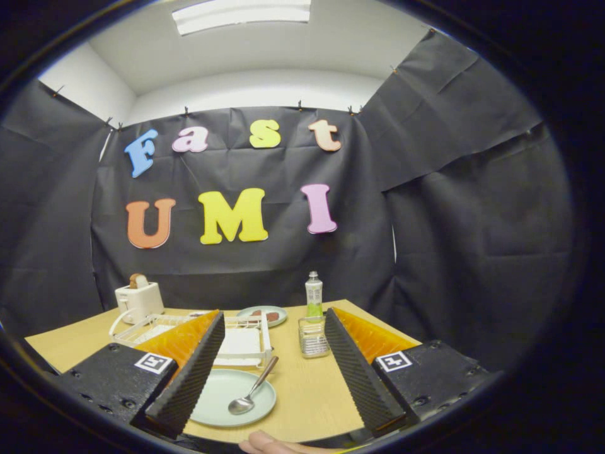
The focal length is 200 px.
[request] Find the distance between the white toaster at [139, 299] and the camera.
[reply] Approximately 19.4 inches.
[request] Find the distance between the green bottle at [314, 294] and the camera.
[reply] Approximately 25.5 inches.
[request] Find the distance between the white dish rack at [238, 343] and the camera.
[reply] Approximately 17.9 inches.
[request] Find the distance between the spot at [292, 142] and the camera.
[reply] Approximately 44.4 inches.
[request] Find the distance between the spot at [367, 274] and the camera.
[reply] Approximately 41.1 inches.
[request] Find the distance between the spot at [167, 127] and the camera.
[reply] Approximately 37.0 inches.
